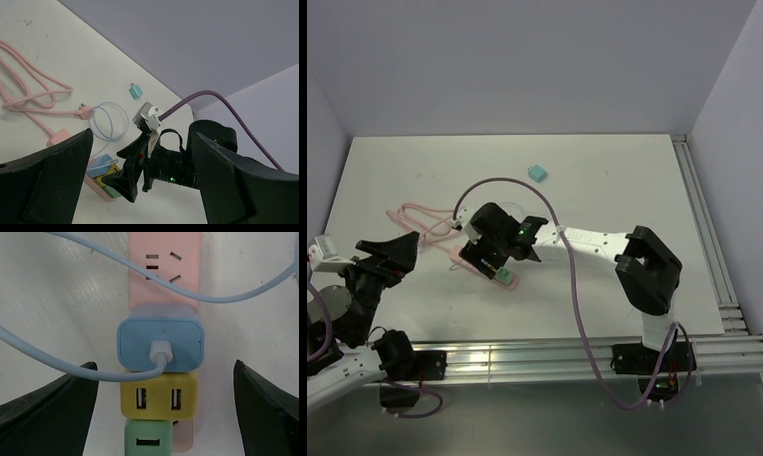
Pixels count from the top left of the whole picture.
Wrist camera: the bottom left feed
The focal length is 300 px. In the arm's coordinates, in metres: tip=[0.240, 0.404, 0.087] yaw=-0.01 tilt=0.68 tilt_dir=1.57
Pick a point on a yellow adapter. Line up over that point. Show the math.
Yellow adapter: pixel (159, 397)
Spot straight below the gripper: (164, 369)
Error right in the image ≈ -0.003 m
Error up in the image ≈ -0.015 m
Image right, in the arm's axes = (cos(yaw), sin(yaw)) = (cos(-0.01), sin(-0.01)) = (1.000, -0.010)
Image up, in the arm's axes = (-sin(yaw), cos(yaw)) = (0.010, 1.000)
Move = error right · image right + error up · image up = -0.003 · (1.000, -0.010) + (-0.015) · (0.010, 1.000) = (-0.003, -0.015) m
Target = tip + move = (0.240, 0.404) + (-0.003, -0.015) = (0.237, 0.389) m
Length of the move = √((-0.003)² + (-0.015)²) = 0.015 m
Lined up before moving (within 0.02 m)? 0.015 < 0.02, so yes
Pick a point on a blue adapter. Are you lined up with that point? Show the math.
Blue adapter: pixel (135, 341)
Spot straight below the gripper: (164, 369)
Error right in the image ≈ -0.014 m
Error up in the image ≈ 0.014 m
Image right, in the arm's axes = (cos(yaw), sin(yaw)) = (cos(-0.01), sin(-0.01)) = (1.000, -0.010)
Image up, in the arm's axes = (-sin(yaw), cos(yaw)) = (0.010, 1.000)
Move = error right · image right + error up · image up = -0.014 · (1.000, -0.010) + 0.014 · (0.010, 1.000) = (-0.014, 0.014) m
Target = tip + move = (0.240, 0.404) + (-0.014, 0.014) = (0.226, 0.418) m
Length of the move = √((-0.014)² + 0.014²) = 0.01980 m
Lined up (within 0.02 m)? 0.01980 < 0.02, so yes
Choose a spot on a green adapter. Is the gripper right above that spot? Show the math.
Green adapter: pixel (148, 454)
Spot straight below the gripper: (164, 369)
Error right in the image ≈ -0.010 m
Error up in the image ≈ -0.049 m
Image right, in the arm's axes = (cos(yaw), sin(yaw)) = (cos(-0.01), sin(-0.01)) = (1.000, -0.010)
Image up, in the arm's axes = (-sin(yaw), cos(yaw)) = (0.010, 1.000)
Move = error right · image right + error up · image up = -0.010 · (1.000, -0.010) + (-0.049) · (0.010, 1.000) = (-0.010, -0.049) m
Target = tip + move = (0.240, 0.404) + (-0.010, -0.049) = (0.230, 0.355) m
Length of the move = √((-0.010)² + (-0.049)²) = 0.050 m
Lined up (within 0.02 m)? 0.050 ≥ 0.02, so no
